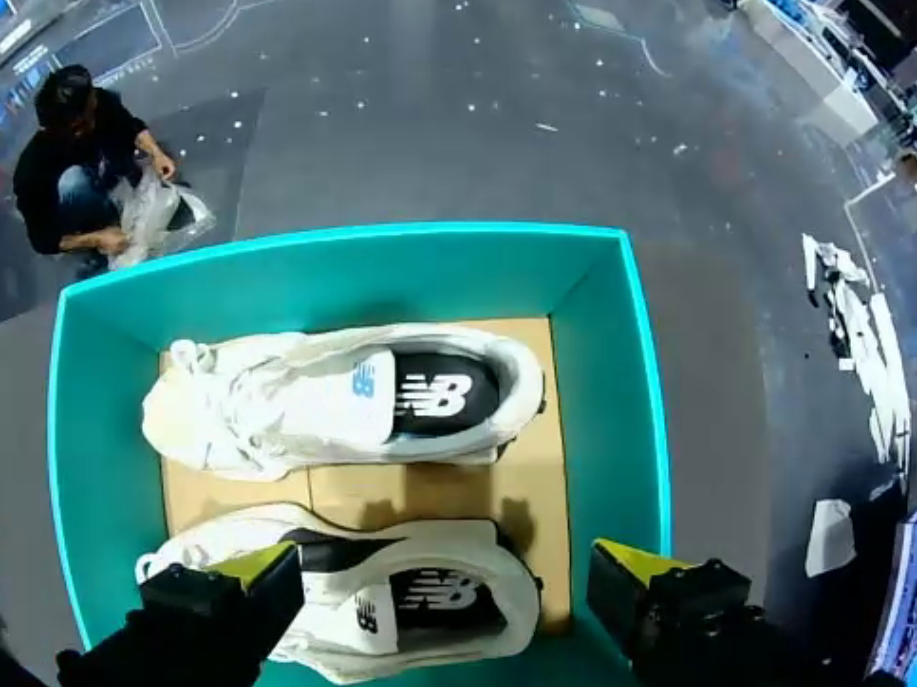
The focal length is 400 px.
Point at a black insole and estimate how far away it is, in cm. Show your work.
Position in the image: (447, 393)
Opposite edges: (397, 394), (498, 394)
Size in the image = 498 − 397 = 101 px
True size ≈ 6.6 cm
Distance = focal length × true size / size in the image = 400 × 6.6 / 101 = 26.1 cm
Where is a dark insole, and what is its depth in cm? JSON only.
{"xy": [433, 598], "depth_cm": 26.0}
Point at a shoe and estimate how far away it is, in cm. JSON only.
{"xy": [261, 405], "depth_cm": 26.4}
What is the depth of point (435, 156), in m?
1.212
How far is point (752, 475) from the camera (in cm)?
35.5
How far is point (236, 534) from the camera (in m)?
0.254
